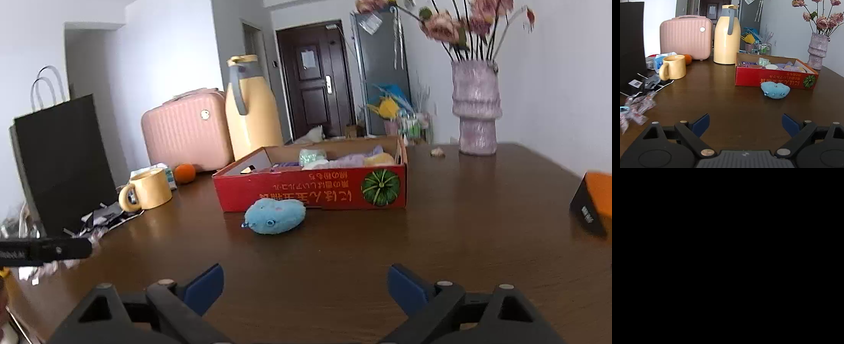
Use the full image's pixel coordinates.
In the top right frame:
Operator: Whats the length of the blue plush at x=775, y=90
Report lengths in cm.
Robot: 9.1 centimetres
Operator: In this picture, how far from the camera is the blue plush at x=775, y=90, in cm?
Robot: 38.9 centimetres
